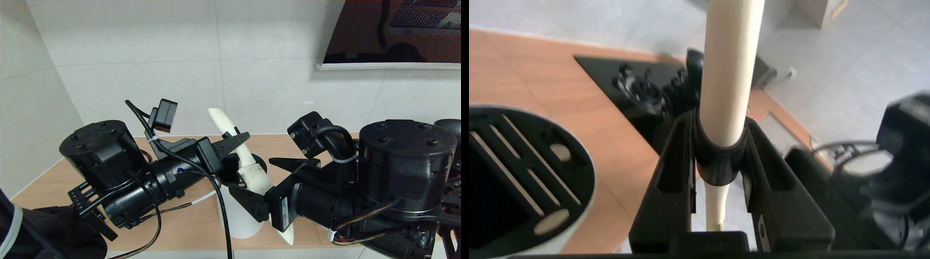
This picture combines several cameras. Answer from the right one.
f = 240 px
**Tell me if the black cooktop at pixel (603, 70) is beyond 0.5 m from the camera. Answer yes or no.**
Yes.

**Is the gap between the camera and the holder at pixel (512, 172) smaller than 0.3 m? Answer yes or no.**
Yes.

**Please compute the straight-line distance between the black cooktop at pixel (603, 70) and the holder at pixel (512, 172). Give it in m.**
approx 0.556 m

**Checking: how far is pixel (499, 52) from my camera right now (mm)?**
About 483 mm.

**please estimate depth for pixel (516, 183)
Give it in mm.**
Roughly 184 mm from the viewpoint.

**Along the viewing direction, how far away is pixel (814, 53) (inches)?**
Around 54.8 in.

